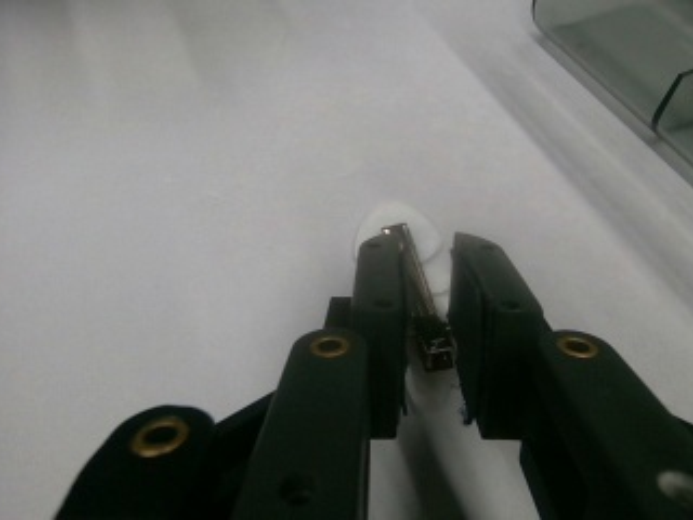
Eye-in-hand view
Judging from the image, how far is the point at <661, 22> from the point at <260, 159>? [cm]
About 16 centimetres
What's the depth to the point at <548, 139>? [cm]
About 14 centimetres
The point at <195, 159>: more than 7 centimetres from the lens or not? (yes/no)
Yes
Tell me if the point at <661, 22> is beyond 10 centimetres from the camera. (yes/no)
Yes
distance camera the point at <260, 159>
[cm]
About 14 centimetres
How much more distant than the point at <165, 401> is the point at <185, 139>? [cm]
About 4 centimetres
